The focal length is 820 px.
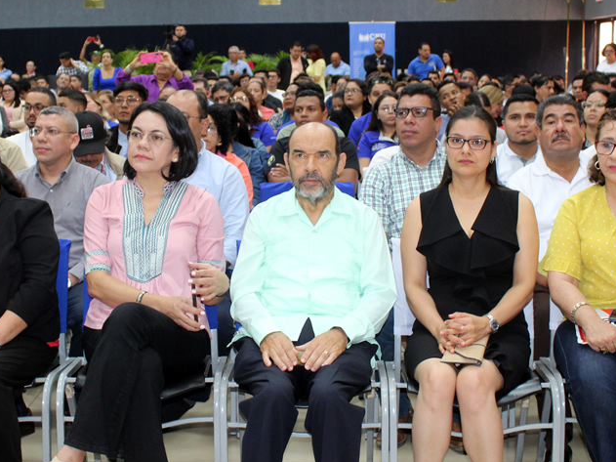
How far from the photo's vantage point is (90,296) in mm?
2828

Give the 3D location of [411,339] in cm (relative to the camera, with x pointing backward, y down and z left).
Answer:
(-271, 36, -34)

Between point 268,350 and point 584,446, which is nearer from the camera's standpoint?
point 268,350

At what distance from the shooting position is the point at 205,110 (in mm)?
4370

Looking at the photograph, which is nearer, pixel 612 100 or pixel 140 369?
pixel 140 369

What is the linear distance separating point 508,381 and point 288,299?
744mm

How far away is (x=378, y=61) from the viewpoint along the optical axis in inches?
524

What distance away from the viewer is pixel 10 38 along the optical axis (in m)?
16.9

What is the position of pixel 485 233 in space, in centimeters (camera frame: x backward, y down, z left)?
(-270, 1, -59)

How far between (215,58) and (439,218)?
12.3 meters

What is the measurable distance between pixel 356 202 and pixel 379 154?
1.42 m

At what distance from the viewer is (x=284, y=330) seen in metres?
2.63

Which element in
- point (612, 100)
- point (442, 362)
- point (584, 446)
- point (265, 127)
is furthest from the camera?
point (265, 127)

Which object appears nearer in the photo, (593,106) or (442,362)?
(442,362)

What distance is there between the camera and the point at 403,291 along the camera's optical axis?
2.93m

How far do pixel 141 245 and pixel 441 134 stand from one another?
3.60m

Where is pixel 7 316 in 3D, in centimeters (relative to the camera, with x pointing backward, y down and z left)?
(-264, 28, 98)

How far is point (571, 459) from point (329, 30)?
14.6 metres

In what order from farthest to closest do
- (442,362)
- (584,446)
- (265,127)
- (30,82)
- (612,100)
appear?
(30,82), (265,127), (612,100), (584,446), (442,362)

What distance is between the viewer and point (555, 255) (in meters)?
2.75

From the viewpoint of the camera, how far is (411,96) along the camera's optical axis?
3.75 metres

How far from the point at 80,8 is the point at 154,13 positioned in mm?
1533

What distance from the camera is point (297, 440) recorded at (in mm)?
3323
